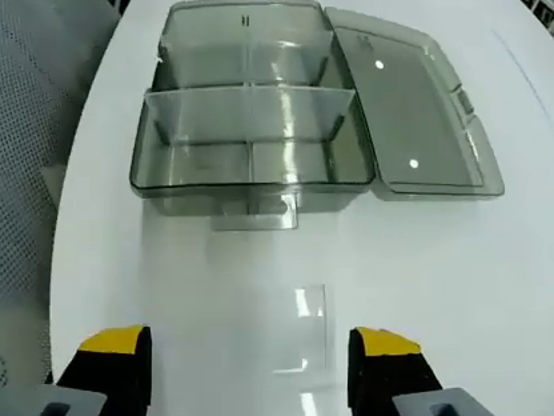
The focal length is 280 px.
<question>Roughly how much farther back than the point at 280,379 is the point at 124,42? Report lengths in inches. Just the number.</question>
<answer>3.0</answer>
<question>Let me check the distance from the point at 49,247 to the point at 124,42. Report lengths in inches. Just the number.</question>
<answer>7.9</answer>
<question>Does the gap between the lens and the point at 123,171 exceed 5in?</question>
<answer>yes</answer>
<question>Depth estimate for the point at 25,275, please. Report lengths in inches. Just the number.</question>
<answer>5.2</answer>
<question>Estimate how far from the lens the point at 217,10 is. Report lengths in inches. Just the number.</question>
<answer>6.8</answer>
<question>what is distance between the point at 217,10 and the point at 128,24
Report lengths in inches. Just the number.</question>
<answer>5.0</answer>
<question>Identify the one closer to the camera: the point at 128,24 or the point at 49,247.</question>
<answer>point at 49,247</answer>
